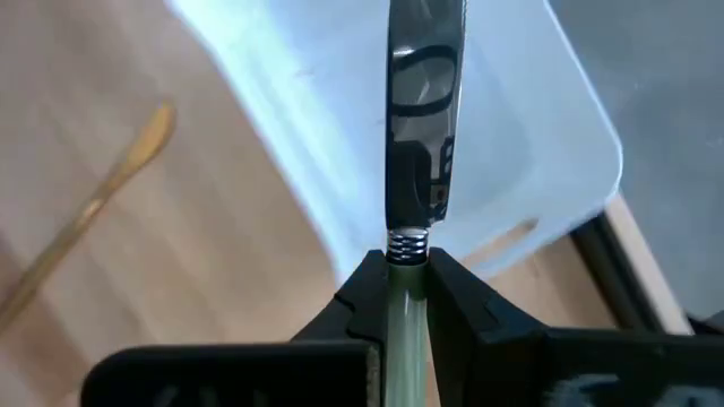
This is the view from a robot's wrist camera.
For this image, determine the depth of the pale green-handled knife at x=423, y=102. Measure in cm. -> The pale green-handled knife at x=423, y=102 sits about 8.6 cm away.
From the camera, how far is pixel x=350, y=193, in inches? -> Roughly 9.2 in.
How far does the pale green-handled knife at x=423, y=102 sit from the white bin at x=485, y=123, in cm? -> About 15.6 cm, straight-line.
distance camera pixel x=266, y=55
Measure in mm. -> The camera is 223 mm from pixel x=266, y=55.
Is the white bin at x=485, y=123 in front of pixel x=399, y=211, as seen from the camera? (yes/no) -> No
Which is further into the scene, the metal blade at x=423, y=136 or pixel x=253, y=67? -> The more distant is pixel x=253, y=67.
